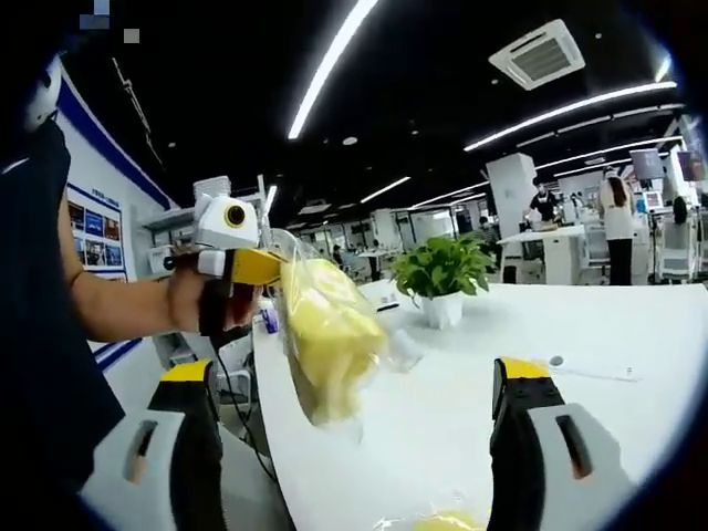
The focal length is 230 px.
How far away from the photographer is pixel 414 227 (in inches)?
224.24

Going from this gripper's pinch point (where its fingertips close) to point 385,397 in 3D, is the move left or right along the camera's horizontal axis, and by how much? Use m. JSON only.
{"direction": "right", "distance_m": 0.059}

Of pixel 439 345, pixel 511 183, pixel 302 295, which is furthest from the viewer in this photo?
pixel 511 183

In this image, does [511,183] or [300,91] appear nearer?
[300,91]

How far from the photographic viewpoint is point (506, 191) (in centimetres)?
423.1

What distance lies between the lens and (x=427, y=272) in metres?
0.728

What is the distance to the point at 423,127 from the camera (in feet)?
10.178

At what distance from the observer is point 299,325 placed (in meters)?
0.101

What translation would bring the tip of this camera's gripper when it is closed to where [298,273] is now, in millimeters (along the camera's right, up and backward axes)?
(-44, 49, -3)

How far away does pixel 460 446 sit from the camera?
26.6cm

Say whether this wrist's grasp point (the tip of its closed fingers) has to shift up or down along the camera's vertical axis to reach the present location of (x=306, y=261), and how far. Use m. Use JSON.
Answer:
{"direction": "up", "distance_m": 0.055}

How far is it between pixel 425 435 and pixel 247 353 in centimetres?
124.1

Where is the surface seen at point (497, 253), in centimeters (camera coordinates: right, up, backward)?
(267.9, 15.0, -381.7)

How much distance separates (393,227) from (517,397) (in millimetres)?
5782

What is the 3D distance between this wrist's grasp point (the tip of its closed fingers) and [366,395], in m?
0.453

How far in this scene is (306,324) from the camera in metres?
0.101

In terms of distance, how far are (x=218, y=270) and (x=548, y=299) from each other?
110.1cm

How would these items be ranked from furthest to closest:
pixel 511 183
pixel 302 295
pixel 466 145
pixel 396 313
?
pixel 511 183 > pixel 466 145 > pixel 396 313 > pixel 302 295

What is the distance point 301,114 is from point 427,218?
4263 mm

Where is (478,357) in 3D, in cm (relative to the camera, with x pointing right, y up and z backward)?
(33.7, -26.3, -53.5)

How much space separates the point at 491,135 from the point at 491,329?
3.770 meters

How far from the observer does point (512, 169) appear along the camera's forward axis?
394.8 cm

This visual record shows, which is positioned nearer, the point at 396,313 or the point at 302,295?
the point at 302,295

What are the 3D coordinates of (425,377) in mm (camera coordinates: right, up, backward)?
(178, -293, -519)

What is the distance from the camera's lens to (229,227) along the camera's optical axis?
23.8cm

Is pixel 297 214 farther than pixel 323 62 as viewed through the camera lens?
Yes

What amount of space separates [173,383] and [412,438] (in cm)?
41.1
